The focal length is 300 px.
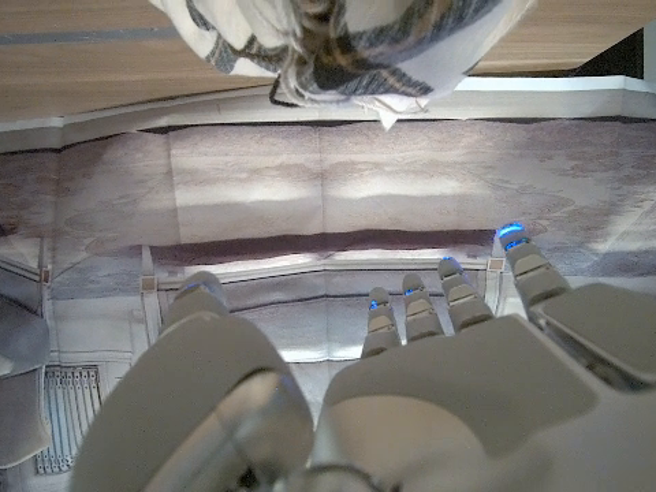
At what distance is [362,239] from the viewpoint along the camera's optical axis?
1.788 feet

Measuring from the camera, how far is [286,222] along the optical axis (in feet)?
1.730

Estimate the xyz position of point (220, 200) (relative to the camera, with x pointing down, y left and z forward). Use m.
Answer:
(-0.067, 0.173, 0.507)

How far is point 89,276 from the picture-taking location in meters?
0.525

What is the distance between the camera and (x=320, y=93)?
16.0 cm

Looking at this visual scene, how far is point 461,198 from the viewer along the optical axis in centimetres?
51.5

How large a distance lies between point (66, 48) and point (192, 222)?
0.753 ft

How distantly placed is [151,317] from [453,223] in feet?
1.755

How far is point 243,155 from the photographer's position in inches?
19.42

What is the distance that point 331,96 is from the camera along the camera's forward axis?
6.30 inches

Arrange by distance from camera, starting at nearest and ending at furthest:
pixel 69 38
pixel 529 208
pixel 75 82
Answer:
pixel 69 38 < pixel 75 82 < pixel 529 208

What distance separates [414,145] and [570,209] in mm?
286

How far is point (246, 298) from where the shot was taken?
0.537 m

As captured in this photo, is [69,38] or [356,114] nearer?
[69,38]

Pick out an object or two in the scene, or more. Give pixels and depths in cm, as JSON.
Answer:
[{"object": "scarf", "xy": [332, 40], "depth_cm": 11.8}]

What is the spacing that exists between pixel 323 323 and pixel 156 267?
11.74 inches

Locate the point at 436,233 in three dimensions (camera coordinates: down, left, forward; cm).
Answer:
(-2.1, -19.4, 53.0)
